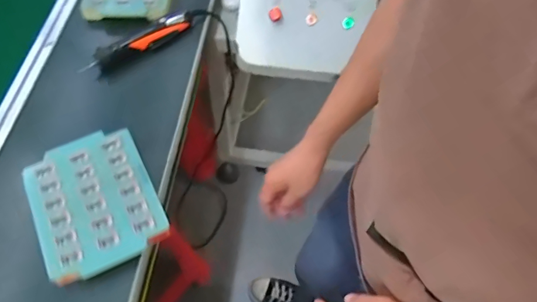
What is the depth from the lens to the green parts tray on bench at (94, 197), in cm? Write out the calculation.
Opposite edges: (66, 143), (115, 266)
Real size across the line of sight ≈ 20.2 cm
Size in the image = √((115 - 66)² + (266 - 143)²) = 132 px
Focal length ≈ 430 px
Depth = focal length × real size / size in the image = 430 × 20.2 / 132 = 65.8 cm
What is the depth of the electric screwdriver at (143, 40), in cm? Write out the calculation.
Opposite edges: (78, 72), (207, 11)
Real size across the line of sight ≈ 28.2 cm
Size in the image = √((207 - 78)² + (72 - 11)²) = 143 px
Depth = focal length × real size / size in the image = 430 × 28.2 / 143 = 84.8 cm
